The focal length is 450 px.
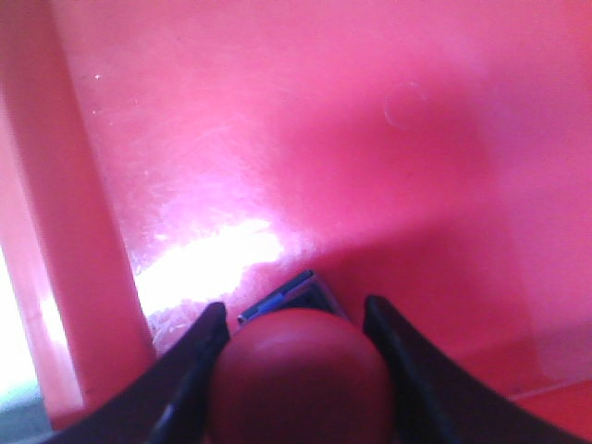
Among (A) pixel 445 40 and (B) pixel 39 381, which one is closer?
(B) pixel 39 381

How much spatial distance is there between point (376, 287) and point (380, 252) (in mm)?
12

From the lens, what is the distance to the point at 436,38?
164 mm

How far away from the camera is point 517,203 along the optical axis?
0.161 meters

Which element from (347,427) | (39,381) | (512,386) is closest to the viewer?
(347,427)

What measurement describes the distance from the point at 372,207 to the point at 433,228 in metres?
0.023

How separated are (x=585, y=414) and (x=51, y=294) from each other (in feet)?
0.555

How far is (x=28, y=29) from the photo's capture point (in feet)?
0.528

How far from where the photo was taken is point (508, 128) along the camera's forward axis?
161 mm

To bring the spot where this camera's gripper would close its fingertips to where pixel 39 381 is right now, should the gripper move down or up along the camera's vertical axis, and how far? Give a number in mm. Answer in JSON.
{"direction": "down", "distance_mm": 18}

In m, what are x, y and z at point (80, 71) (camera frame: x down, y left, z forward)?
(-0.051, 0.078, 0.168)

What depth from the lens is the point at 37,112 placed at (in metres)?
0.154

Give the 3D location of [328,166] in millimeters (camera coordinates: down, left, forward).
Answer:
(-16, -13, 164)

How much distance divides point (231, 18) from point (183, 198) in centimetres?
6.8

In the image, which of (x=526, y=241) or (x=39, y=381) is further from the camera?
(x=526, y=241)

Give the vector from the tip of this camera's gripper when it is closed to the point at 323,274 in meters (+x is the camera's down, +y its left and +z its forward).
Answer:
(-0.009, -0.008, 0.046)

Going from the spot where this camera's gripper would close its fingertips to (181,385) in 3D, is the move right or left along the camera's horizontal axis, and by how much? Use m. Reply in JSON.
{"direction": "left", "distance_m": 0.022}

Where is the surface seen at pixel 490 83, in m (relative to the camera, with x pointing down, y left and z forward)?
(-0.045, -0.070, 0.162)

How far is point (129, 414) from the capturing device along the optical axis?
70 mm

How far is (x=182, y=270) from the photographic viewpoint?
16.4 centimetres

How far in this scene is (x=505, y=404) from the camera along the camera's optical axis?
0.229ft

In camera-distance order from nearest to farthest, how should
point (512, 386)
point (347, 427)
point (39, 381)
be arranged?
point (347, 427) → point (39, 381) → point (512, 386)

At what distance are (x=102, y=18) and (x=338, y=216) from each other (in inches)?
4.43

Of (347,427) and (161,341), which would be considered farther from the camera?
(161,341)

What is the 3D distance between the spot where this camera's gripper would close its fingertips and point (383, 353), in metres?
0.025

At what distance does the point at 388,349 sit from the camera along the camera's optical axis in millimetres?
94
